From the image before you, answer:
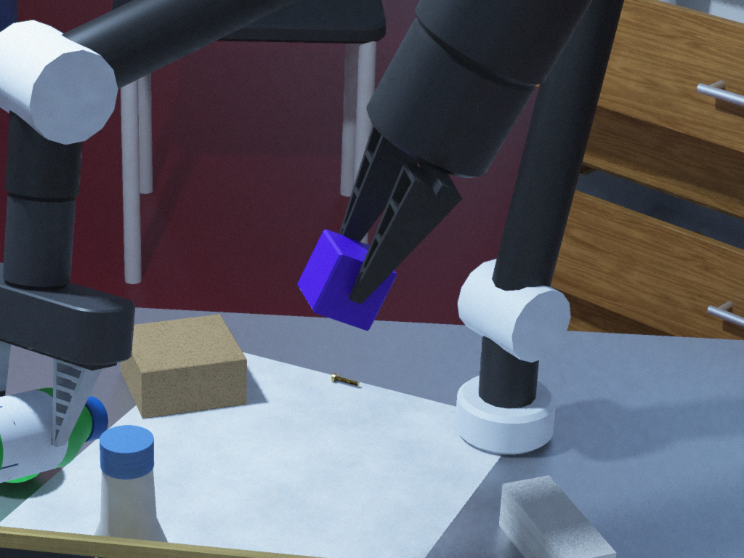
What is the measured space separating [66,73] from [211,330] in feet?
1.492

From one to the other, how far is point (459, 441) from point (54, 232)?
1.478 ft

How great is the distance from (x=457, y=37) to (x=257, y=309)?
2162 mm

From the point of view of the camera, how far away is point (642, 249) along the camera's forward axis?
7.419 ft

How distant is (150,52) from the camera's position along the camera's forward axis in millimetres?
1144

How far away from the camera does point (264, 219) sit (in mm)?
3304

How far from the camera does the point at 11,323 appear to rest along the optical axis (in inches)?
45.29

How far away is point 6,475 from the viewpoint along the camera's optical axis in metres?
1.149

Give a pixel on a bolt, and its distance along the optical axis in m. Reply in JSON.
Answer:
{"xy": [337, 378], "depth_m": 1.540}

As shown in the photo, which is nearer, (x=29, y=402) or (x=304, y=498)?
(x=29, y=402)

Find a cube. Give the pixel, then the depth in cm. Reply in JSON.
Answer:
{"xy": [338, 281], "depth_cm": 89.7}

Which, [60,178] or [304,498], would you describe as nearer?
[60,178]

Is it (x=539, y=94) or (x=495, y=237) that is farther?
(x=495, y=237)

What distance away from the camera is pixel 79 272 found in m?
3.077

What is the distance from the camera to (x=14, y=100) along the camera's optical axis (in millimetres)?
1117

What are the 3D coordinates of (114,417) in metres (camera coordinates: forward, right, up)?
(1.477, -0.210, -0.113)

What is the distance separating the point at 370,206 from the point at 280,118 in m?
2.866

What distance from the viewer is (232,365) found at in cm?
148.2

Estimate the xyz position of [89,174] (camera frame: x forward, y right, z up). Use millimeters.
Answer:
(3459, -539, 200)
